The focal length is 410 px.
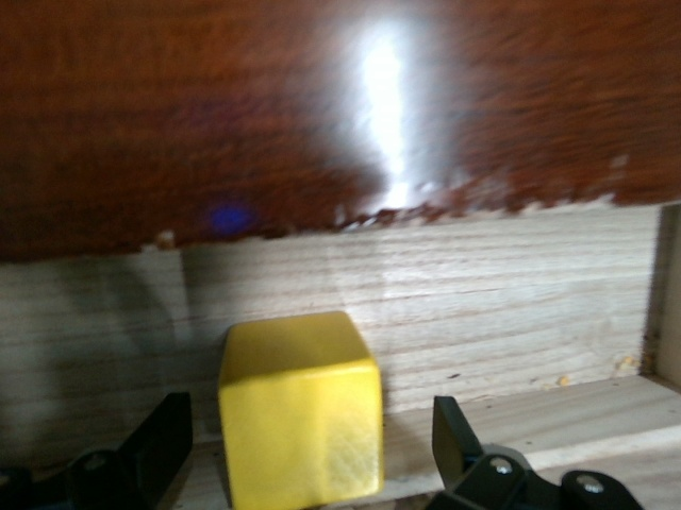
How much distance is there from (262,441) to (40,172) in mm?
95

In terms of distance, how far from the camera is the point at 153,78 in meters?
0.067

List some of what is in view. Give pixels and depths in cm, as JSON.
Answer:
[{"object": "block", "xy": [300, 419], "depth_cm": 12.6}]

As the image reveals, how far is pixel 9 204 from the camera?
66 mm

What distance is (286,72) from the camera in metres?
0.070

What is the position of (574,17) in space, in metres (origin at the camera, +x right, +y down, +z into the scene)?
(0.044, -0.046, 0.078)

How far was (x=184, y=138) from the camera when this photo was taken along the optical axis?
6.9 centimetres

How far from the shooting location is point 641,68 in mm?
82

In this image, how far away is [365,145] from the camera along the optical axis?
7.5cm

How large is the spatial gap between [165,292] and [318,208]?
0.355 ft

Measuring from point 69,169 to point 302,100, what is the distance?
0.132 ft

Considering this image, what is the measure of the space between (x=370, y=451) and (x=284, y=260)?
0.077 m

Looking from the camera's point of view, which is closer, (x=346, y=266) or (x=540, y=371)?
(x=346, y=266)

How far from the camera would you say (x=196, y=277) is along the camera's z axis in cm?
16.0

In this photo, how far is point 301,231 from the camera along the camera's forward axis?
7.5 cm

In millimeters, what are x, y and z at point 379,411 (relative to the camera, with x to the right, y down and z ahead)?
(12, 50, 132)

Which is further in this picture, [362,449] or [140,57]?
[362,449]
